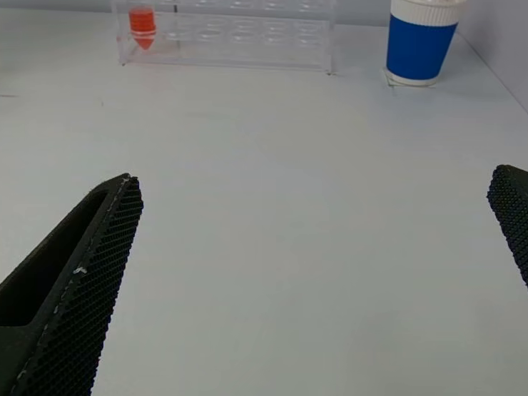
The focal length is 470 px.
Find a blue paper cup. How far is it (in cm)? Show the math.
Pixel: (423, 21)
Opposite edges: (388, 31), (452, 36)
Span in the image = sqrt((452 - 388)^2 + (36 - 31)^2) = 64 px
Actual span: about 6.4 cm
Depth = focal length * actual span / span in the image = 470 * 6.4 / 64 = 47.0 cm
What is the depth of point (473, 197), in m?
0.354
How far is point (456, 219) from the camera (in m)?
0.333
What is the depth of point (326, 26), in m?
0.549
